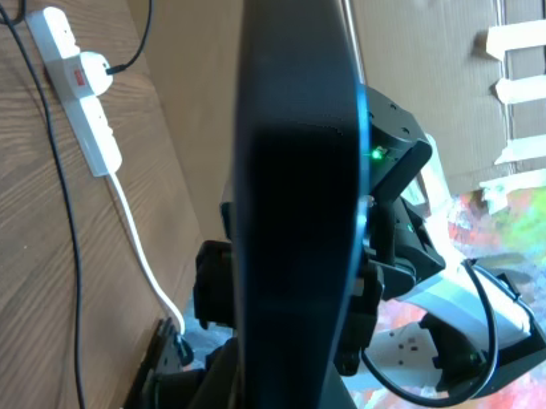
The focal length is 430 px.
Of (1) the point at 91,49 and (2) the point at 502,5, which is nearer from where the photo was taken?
(1) the point at 91,49

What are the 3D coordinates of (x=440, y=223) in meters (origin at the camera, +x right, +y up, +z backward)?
(0.407, -0.047, -1.062)

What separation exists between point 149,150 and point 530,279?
100.0cm

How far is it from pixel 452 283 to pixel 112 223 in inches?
16.66

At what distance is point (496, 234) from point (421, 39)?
1.679 feet

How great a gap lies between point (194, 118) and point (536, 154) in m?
0.786

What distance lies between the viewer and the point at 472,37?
915 mm

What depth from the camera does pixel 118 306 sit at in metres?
0.536

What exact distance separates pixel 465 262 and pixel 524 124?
29.83 inches

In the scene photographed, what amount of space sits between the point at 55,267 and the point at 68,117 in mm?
196

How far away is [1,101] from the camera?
0.401 m

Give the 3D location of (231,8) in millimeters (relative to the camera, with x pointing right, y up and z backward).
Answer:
(-86, 405, -890)

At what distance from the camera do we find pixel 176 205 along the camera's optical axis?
883mm

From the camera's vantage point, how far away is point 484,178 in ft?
3.365

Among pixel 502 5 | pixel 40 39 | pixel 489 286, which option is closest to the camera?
pixel 489 286

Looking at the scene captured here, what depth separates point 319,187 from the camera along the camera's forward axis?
42mm

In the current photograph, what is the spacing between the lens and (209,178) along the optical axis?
100.7 centimetres

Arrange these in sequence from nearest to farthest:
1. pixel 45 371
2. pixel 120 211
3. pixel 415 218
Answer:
pixel 415 218 < pixel 45 371 < pixel 120 211

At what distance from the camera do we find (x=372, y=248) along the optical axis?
312mm

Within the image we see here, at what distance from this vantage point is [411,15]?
89.8 cm

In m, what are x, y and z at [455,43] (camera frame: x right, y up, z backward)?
(0.383, 0.340, -0.918)

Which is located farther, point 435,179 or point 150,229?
point 435,179

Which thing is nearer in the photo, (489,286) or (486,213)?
(489,286)
